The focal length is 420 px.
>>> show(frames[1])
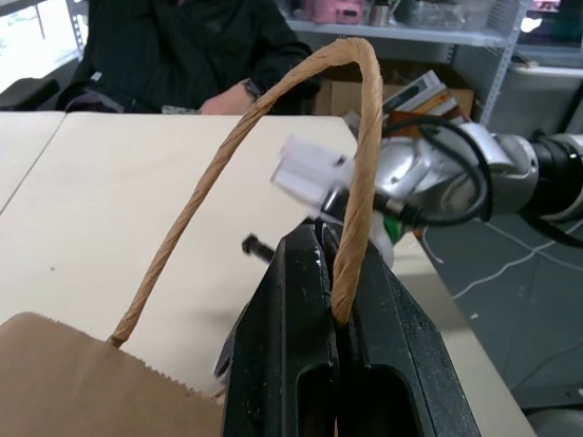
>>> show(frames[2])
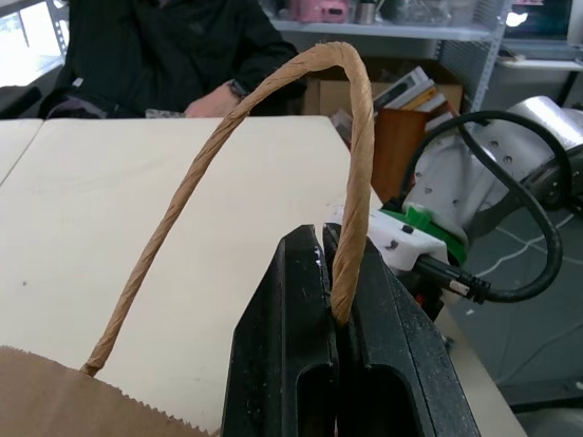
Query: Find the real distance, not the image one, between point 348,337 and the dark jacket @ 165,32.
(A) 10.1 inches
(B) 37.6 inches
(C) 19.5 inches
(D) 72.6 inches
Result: (B) 37.6 inches
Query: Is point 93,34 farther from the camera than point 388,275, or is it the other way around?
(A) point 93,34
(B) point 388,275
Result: (A) point 93,34
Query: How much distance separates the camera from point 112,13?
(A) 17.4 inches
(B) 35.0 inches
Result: (B) 35.0 inches
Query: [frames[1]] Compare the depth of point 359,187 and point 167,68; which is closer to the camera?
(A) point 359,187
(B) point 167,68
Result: (A) point 359,187
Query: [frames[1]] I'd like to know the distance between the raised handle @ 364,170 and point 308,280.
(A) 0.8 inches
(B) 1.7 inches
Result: (A) 0.8 inches
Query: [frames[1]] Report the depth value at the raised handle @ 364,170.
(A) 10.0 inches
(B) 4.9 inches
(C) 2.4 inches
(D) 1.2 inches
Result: (C) 2.4 inches
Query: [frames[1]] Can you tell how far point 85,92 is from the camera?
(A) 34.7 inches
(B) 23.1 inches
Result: (A) 34.7 inches
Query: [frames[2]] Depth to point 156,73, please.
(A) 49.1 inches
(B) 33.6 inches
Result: (B) 33.6 inches
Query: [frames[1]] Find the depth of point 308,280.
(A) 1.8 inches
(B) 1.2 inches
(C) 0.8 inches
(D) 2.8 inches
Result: (D) 2.8 inches
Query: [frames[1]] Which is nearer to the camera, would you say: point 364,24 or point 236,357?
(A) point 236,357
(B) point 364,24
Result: (A) point 236,357
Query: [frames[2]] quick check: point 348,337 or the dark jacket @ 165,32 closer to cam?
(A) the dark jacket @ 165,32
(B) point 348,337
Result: (B) point 348,337
